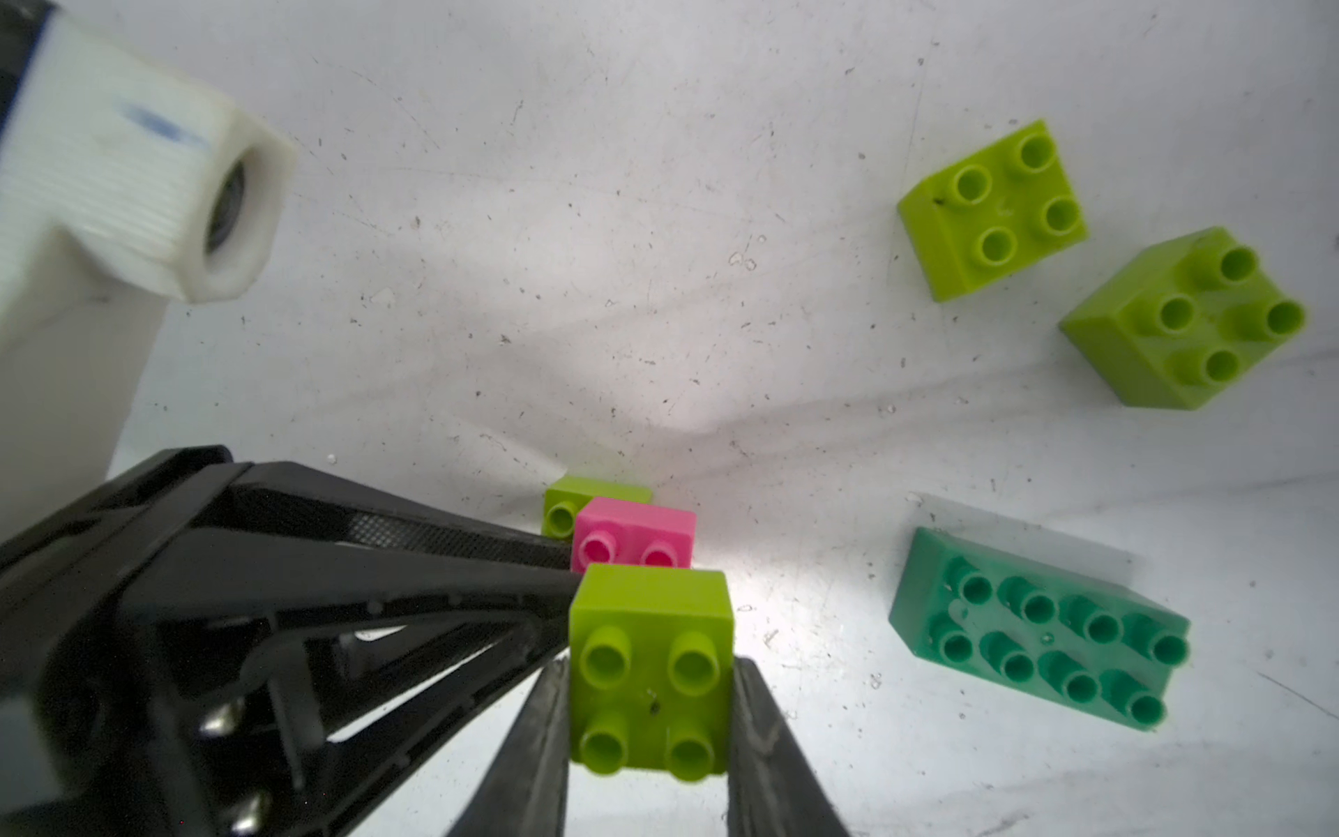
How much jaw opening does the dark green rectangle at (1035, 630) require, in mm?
33 millimetres.

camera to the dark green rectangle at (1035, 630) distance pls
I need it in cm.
13 centimetres.

